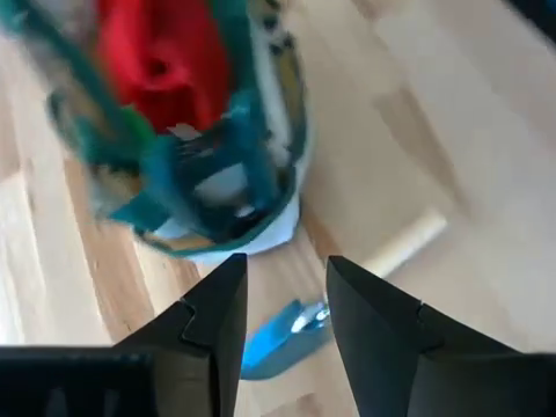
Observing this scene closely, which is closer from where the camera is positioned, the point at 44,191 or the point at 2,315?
the point at 2,315

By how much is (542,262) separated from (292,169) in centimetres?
18.2

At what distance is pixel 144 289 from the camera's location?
0.30 metres

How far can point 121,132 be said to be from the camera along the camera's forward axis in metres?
0.18

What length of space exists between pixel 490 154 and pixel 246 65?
0.20 meters

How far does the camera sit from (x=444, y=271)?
262 millimetres

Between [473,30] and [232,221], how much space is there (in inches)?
10.63

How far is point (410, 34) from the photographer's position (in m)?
0.33

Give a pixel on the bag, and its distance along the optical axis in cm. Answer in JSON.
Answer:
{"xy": [192, 151], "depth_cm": 16.2}

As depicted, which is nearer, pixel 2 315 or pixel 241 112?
pixel 241 112

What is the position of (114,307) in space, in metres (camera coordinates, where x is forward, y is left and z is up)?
(0.296, 0.134, -0.081)

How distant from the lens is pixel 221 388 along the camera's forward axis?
0.07 meters

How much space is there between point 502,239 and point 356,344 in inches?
8.74

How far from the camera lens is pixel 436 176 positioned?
284mm

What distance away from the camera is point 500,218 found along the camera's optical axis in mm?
266

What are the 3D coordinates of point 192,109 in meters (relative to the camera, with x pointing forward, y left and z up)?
(0.171, 0.039, 0.046)

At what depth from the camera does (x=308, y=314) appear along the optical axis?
265 millimetres

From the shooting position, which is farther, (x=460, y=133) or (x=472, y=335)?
(x=460, y=133)
